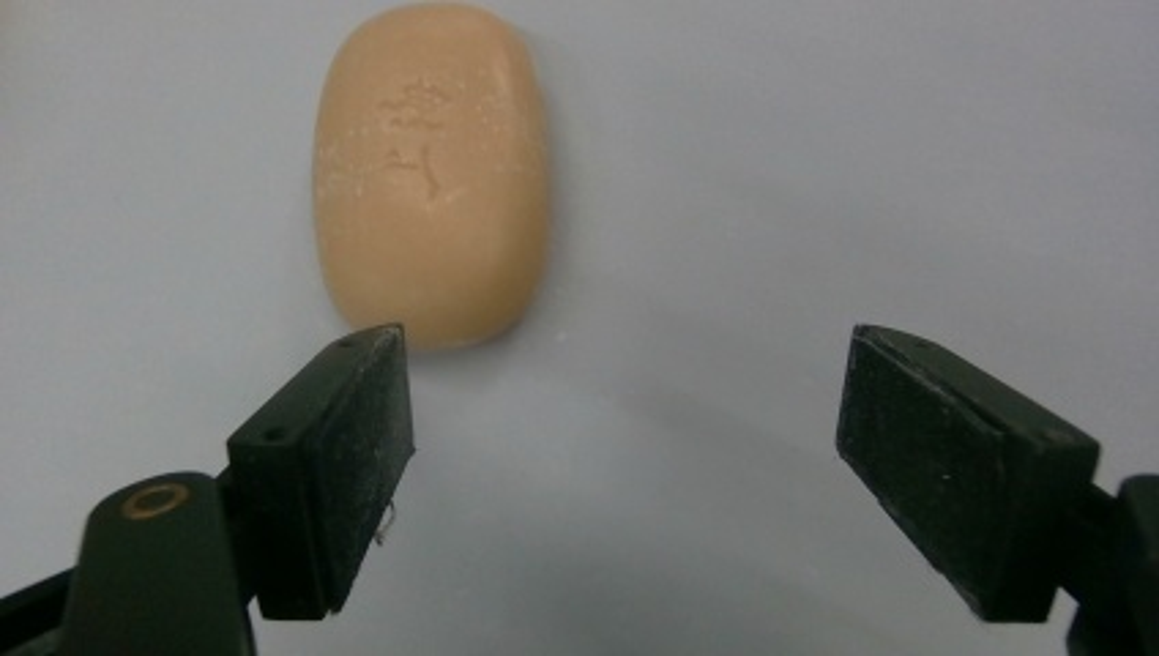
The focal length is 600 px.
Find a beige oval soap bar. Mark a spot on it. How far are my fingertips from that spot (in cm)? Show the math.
Where the fingertips would meet: pixel (625, 362), depth ≈ 11.2 cm
Beige oval soap bar: pixel (427, 135), depth ≈ 13.6 cm
Ahead = object depth - fingertip depth = 13.6 - 11.2 = 2.4 cm
Right of the fingertips ≈ -4.3 cm
Down from the fingertips ≈ -5.1 cm
Distance = sqrt(ahead^2 + right^2 + down^2) = sqrt(2.4^2 + (-4.3)^2 + (-5.1)^2) = 7.1 cm
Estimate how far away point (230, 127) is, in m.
0.17
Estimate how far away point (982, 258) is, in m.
0.15
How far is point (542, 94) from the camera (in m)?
0.16
